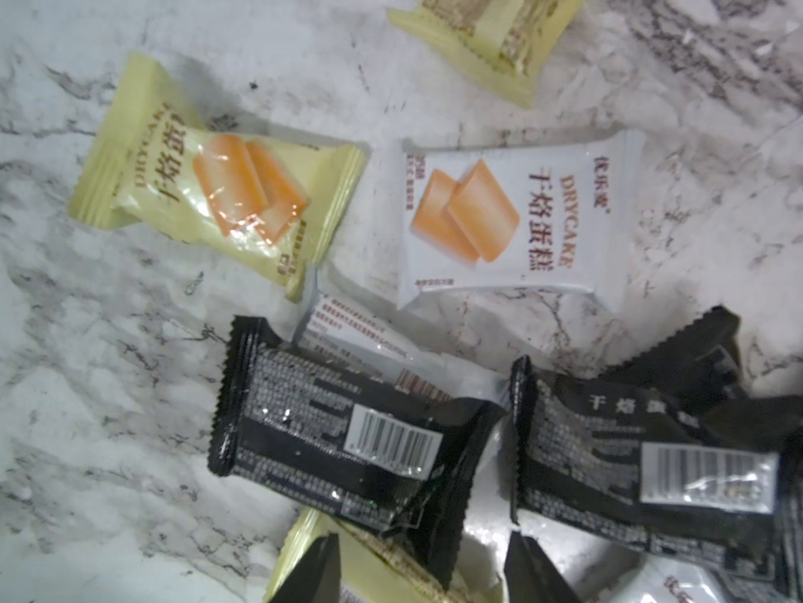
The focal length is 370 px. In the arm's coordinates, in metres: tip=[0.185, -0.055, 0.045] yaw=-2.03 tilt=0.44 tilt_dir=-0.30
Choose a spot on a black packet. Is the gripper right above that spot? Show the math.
Black packet: pixel (344, 459)
Where the gripper would land: (422, 520)
Offset right in the image: about -0.023 m
Offset up in the image: about 0.018 m
Image right, in the arm's axes = (cos(yaw), sin(yaw)) = (cos(-2.03), sin(-2.03)) = (-0.443, -0.896)
Image up, in the arm's axes = (-sin(yaw), cos(yaw)) = (0.896, -0.443)
Move = offset right * image right + offset up * image up = -0.023 * (-0.443, -0.896) + 0.018 * (0.896, -0.443) = (0.026, 0.013) m
New position = tip + move = (0.185, -0.055) + (0.026, 0.013) = (0.211, -0.042) m
Distance to move = sqrt(0.026^2 + 0.013^2) = 0.029 m
Lined up (within 0.02 m)? 0.029 >= 0.02, so no
